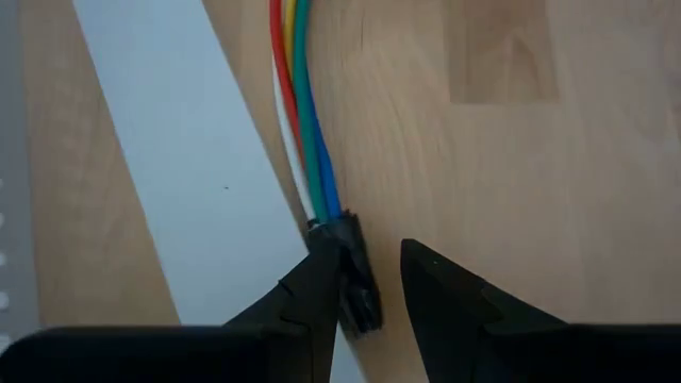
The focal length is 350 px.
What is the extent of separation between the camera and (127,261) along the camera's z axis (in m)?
0.13

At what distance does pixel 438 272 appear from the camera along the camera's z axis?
8.0 cm

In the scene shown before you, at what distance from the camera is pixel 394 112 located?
0.14 meters

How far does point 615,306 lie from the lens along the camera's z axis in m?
0.12

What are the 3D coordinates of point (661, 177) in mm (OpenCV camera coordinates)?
(121, -7, 130)

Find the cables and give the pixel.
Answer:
[310,138]

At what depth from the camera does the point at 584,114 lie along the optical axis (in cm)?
13.5

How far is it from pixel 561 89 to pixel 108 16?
195 millimetres

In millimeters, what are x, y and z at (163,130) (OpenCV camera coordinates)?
(-73, -26, 139)

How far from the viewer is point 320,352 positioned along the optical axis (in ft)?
0.22

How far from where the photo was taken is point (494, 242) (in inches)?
5.02

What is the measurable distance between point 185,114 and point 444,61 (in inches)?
4.26

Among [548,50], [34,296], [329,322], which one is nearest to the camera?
[329,322]

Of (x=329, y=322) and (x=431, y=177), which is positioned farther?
(x=431, y=177)

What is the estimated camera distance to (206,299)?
126 mm

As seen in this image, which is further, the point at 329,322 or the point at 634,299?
the point at 634,299

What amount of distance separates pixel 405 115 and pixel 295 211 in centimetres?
5.8

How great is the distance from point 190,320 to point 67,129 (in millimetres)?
96
